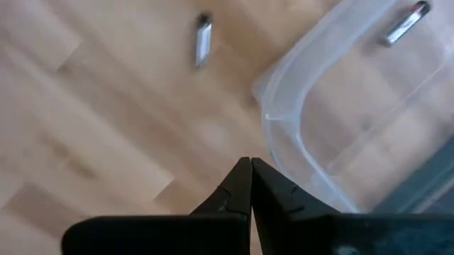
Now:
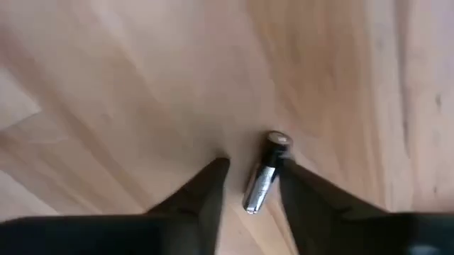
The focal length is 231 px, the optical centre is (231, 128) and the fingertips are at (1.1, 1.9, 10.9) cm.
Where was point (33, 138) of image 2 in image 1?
[79, 61]
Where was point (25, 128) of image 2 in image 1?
[75, 56]
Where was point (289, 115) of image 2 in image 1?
[196, 6]
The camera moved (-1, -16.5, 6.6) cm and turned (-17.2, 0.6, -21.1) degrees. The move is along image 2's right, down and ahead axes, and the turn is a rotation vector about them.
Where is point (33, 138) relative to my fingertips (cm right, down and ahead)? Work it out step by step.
Match in image 1: (79, 61)
Lens distortion: small
Corrected for the turn = (79, 61) rotated by (17.2, -0.6, 21.1) degrees = (101, -89)
Parallax in y = -89 - 138 = -227 px
Pixels from centre = -89 - 128 = -217 px
Depth = (focal length · move down - pixels from centre · move ahead) / parallax = (231 · (-16.5) - (-217) · 6.6) / (-227) = (-3811.5 - (-1432.2)) / (-227) = -2379.3 / (-227) = 10.5 cm
Right of the camera = (x - centre x) · depth / focal length = (33 - 231) · 10.5 / 231 = -9.0 cm
Down from the camera = (y - centre y) · depth / focal length = (138 - 128) · 10.5 / 231 = 0.5 cm
From the fingertips = (right, down, depth) - fingertips = (-9.0, 0.5, 10.5) - (1.1, 1.9, 10.9) = (-10.1, -1.4, -0.4) cm
If I closed now, would that point be between the fingertips? no
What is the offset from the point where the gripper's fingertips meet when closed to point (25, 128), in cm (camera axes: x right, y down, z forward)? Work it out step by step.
Match in image 1: (75, 56)
Lens distortion: small
Corrected for the turn = (75, 56) rotated by (17.2, -0.6, 21.1) degrees = (98, -98)
Parallax in y = -98 - 128 = -226 px
Pixels from centre = -98 - 128 = -226 px
Depth = (focal length · move down - pixels from centre · move ahead) / parallax = (231 · (-16.5) - (-226) · 6.6) / (-226) = (-3811.5 - (-1491.6)) / (-226) = -2319.9 / (-226) = 10.3 cm
Right of the camera = (x - centre x) · depth / focal length = (25 - 231) · 10.3 / 231 = -9.2 cm
Down from the camera = (y - centre y) · depth / focal length = (128 - 128) · 10.3 / 231 = 0.0 cm
From the fingertips = (right, down, depth) - fingertips = (-9.2, 0.0, 10.3) - (1.1, 1.9, 10.9) = (-10.3, -1.9, -0.6) cm
If I closed now, would that point be between the fingertips? no
